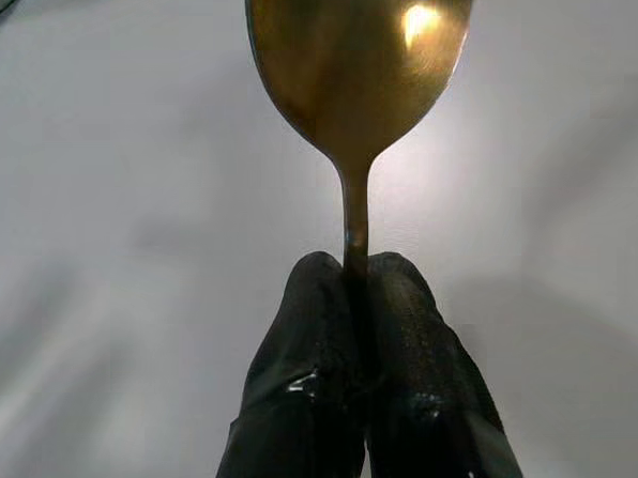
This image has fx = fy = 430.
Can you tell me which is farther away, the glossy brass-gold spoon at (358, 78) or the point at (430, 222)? For the glossy brass-gold spoon at (358, 78) versus the point at (430, 222), the deeper object is the point at (430, 222).
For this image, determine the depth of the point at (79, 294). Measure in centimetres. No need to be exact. The z-distance from the camera to the point at (79, 294) is 17 cm.
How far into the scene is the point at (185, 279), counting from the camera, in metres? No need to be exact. Seen from the camera, the point at (185, 279) lies at a depth of 0.17 m.
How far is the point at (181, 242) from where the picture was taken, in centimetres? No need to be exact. The z-distance from the camera to the point at (181, 242) is 17 cm.
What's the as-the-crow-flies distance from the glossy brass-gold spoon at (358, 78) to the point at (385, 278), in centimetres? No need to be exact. The distance of the glossy brass-gold spoon at (358, 78) from the point at (385, 278) is about 4 cm.
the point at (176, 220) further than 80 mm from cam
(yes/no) Yes.
